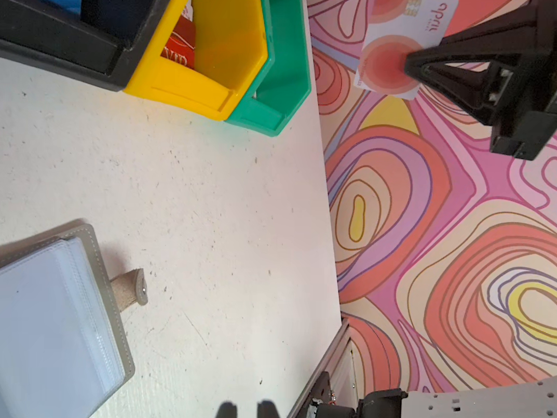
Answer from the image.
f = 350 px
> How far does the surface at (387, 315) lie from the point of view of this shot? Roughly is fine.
Roughly 76 centimeters.
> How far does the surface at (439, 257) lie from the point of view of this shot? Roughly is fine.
Roughly 71 centimeters.
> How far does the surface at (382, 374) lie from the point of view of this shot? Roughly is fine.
Roughly 77 centimeters.
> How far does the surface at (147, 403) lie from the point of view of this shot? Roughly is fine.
Roughly 24 centimeters.
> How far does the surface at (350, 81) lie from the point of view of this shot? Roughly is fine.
Roughly 76 centimeters.
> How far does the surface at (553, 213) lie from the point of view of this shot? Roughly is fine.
Roughly 64 centimeters.
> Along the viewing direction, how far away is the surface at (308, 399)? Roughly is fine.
Roughly 52 centimeters from the viewpoint.
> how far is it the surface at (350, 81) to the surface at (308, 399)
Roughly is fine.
I'd say 58 centimeters.
